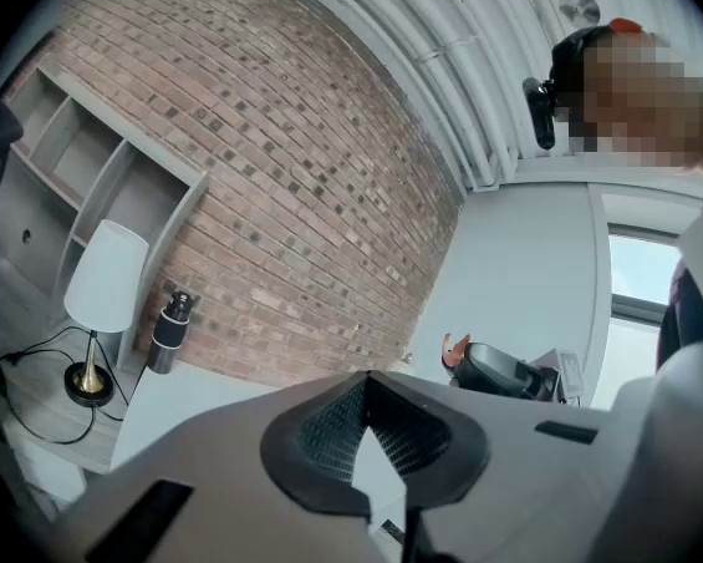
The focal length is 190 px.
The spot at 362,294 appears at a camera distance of 947 millimeters.
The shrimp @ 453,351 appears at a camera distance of 197 millimeters.
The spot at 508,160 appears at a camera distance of 924 millimeters.
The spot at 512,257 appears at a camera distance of 1072 millimeters.
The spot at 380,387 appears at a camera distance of 92 millimeters.
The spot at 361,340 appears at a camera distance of 1000 millimeters.
